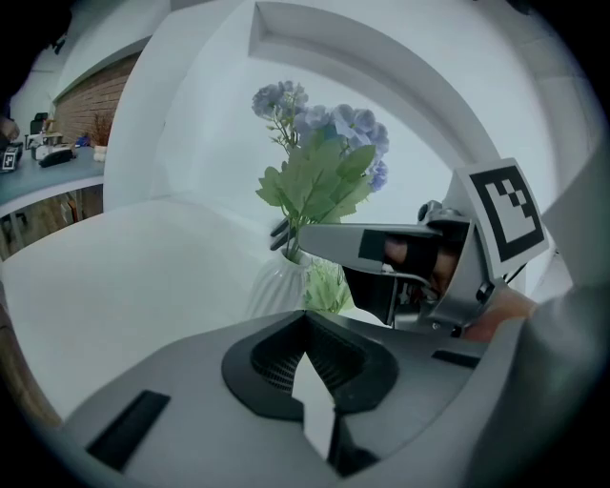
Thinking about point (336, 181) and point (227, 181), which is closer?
point (336, 181)

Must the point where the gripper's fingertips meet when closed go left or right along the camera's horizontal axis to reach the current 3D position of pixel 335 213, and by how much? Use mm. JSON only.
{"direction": "right", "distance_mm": 23}

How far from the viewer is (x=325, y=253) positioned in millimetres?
116

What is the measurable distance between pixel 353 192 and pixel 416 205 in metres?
0.522

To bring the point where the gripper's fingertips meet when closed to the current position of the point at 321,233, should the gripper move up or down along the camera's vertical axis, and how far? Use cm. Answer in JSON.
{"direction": "up", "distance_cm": 6.0}

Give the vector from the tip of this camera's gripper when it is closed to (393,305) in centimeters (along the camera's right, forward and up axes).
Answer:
(7.5, 0.6, -0.7)

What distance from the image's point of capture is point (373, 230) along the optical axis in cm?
9.0

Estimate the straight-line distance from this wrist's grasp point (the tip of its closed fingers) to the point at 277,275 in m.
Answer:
0.048

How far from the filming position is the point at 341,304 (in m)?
0.245

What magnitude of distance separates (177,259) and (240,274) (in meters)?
0.118

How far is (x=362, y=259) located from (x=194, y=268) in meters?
0.260

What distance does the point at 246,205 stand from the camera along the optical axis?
0.485 metres

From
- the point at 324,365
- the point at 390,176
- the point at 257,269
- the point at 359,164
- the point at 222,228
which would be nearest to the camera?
the point at 324,365

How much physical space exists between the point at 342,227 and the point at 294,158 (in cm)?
7.4

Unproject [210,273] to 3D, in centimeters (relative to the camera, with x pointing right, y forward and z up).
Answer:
(-16.5, 22.2, -5.5)

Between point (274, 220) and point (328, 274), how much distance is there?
1.023 ft

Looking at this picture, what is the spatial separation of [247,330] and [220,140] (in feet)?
1.903

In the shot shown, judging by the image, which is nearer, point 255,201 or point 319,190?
point 319,190

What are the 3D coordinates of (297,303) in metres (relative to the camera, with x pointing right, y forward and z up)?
(-0.007, 0.146, -0.066)

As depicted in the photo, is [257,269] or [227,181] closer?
[257,269]

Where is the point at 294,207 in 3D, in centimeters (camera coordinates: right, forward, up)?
(-1.0, 13.3, 3.2)

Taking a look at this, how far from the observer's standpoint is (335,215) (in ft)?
0.480

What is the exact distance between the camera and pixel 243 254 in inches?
12.33

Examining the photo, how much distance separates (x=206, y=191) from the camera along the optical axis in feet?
1.529

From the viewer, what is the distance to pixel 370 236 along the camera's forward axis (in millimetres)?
91

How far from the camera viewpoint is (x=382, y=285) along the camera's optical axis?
0.393ft

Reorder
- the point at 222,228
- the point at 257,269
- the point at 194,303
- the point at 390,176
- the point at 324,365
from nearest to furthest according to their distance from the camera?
the point at 324,365, the point at 194,303, the point at 257,269, the point at 222,228, the point at 390,176
